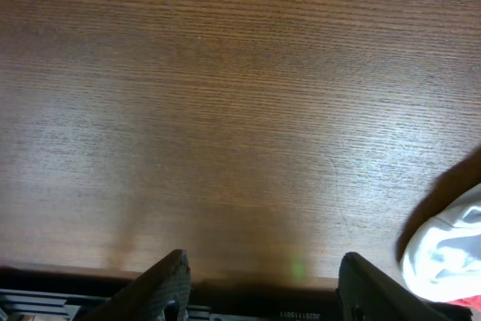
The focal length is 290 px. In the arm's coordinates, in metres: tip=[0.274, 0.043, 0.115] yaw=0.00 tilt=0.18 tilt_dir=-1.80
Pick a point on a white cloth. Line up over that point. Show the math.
White cloth: at (478, 250)
Going straight down, the gripper lands at: (272, 105)
Gap right in the image: about 0.163 m
Gap up in the image: about -0.101 m
Image right, in the arm's axes = (cos(yaw), sin(yaw)) = (cos(0.00), sin(0.00)) = (1.000, 0.000)
Image up, in the arm's axes = (-sin(yaw), cos(yaw)) = (0.000, 1.000)
Move = gap right * image right + gap up * image up = 0.163 * (1.000, 0.000) + (-0.101) * (0.000, 1.000) = (0.163, -0.101) m
Target = tip + move = (0.274, 0.043) + (0.163, -0.101) = (0.437, -0.058) m
Distance to move = sqrt(0.163^2 + (-0.101)^2) = 0.192 m
Lined up to begin with (within 0.02 m)? 0.192 >= 0.02, so no
